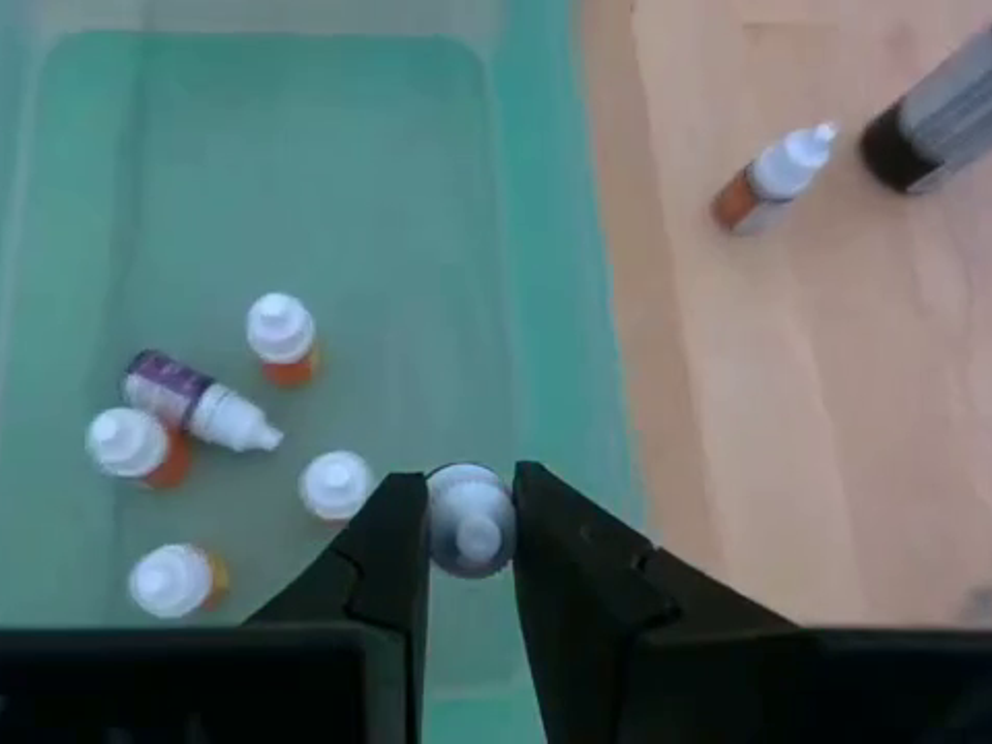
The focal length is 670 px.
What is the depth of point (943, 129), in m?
0.220
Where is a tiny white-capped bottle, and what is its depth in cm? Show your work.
Location: (463, 513)
Endpoints: (469, 463), (472, 577)
Apparent span = √((472 − 469)² + (577 − 463)²) = 114 px
Actual span ≈ 1.6 cm
Depth = focal length × actual span ÷ apparent span = 670 × 1.6 ÷ 114 = 9.4 cm
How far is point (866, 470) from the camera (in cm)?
21.8
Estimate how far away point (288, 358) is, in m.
0.190
